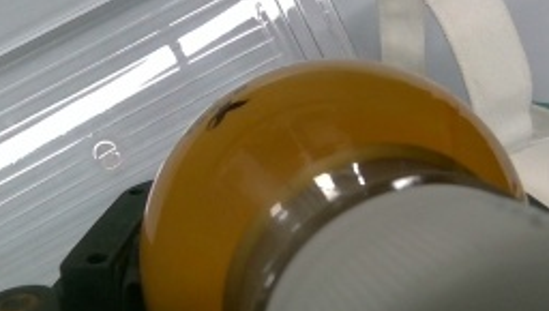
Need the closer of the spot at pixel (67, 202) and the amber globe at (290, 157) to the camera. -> amber globe at (290, 157)
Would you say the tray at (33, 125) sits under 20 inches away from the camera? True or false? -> True
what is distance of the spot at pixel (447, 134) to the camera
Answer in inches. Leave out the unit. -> 3.4
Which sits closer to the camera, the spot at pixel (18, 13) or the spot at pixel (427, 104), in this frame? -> spot at pixel (427, 104)
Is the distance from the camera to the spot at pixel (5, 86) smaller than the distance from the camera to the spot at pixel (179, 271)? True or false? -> False
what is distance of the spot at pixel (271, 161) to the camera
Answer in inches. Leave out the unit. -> 3.1
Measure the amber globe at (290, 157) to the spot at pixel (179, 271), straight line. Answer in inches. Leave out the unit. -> 1.1
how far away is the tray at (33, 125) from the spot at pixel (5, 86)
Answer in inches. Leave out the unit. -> 1.0
